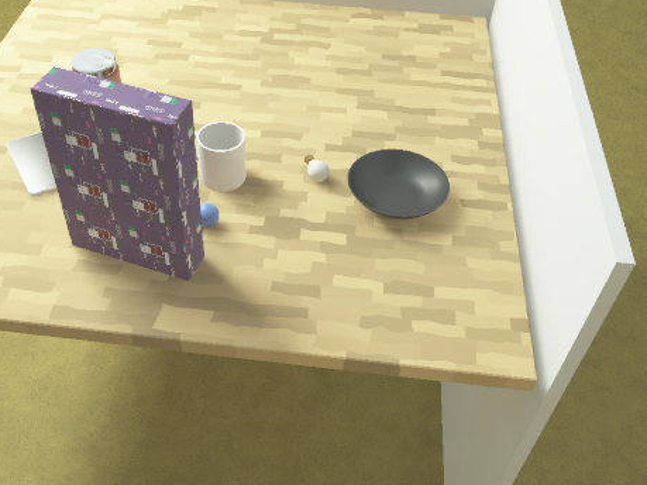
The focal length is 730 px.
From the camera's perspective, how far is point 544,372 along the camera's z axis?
1020 mm

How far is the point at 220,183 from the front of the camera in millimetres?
1207

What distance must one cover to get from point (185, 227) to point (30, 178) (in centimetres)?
37.0

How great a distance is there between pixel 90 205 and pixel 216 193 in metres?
0.24

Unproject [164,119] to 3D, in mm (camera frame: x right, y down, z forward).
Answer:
(-194, -150, 878)

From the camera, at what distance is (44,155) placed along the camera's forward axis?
4.074ft

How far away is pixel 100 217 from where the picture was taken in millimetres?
1041

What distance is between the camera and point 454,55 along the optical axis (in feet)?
5.09

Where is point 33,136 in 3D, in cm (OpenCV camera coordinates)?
(-52.0, -19.1, 127.7)

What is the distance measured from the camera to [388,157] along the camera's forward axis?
1265 millimetres

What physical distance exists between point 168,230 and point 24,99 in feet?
1.84

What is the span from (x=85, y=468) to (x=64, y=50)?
920 mm

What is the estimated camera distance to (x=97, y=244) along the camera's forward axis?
108.9 cm

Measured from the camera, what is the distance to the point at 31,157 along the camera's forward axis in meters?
1.24

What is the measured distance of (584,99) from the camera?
102.6 cm

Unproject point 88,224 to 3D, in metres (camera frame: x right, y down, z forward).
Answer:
(-0.350, -0.026, 1.063)
